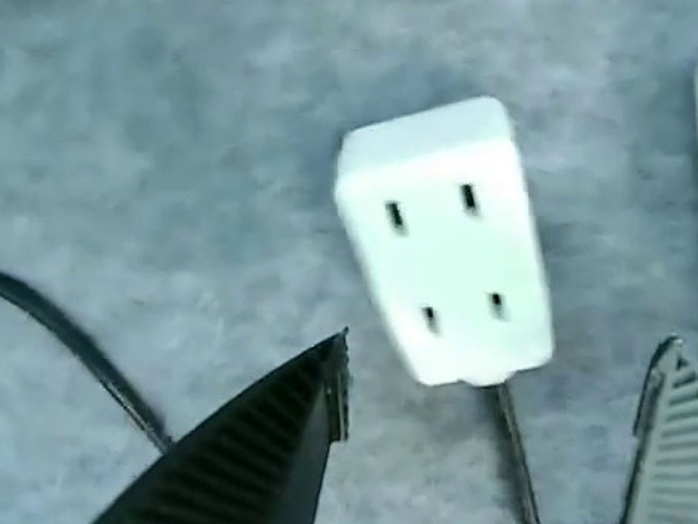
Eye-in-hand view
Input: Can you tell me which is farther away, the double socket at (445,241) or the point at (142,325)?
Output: The point at (142,325)
